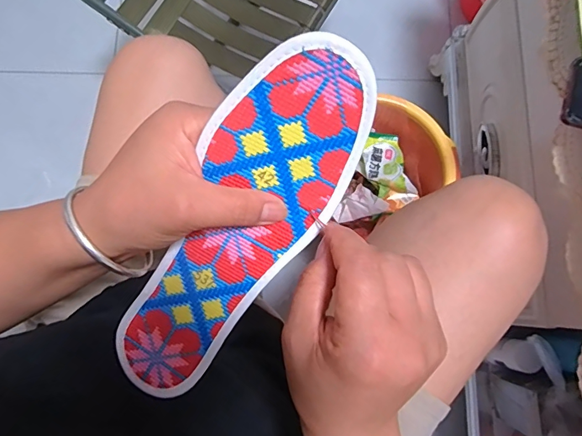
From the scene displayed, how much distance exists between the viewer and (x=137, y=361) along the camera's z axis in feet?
0.940

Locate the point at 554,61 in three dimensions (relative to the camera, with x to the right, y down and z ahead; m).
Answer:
(0.320, -0.191, 0.511)

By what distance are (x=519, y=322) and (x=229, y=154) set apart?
55.1cm

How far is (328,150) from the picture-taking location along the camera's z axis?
0.231m

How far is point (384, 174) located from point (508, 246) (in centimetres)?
35.1

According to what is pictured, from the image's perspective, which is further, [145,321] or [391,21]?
[391,21]

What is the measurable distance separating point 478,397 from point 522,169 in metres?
0.401

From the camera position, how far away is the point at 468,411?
75.4 cm

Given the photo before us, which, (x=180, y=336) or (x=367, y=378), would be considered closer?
(x=367, y=378)

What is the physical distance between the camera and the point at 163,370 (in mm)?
285

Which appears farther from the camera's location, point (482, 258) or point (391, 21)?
point (391, 21)

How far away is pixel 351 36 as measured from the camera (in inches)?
39.60

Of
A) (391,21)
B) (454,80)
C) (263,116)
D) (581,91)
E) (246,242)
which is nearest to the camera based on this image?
(263,116)

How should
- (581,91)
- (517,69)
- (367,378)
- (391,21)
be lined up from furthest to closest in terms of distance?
(391,21), (517,69), (581,91), (367,378)

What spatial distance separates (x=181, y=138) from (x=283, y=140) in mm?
54

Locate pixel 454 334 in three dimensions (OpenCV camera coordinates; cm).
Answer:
(14.8, 10.6, 37.9)

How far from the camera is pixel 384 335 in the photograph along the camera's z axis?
191 millimetres

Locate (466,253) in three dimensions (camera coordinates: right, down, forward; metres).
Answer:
(0.161, 0.032, 0.387)

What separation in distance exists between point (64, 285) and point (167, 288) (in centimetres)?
7.5

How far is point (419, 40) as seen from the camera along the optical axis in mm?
1022

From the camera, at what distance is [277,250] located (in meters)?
0.257

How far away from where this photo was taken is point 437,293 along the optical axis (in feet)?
1.268

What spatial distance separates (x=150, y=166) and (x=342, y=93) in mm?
106
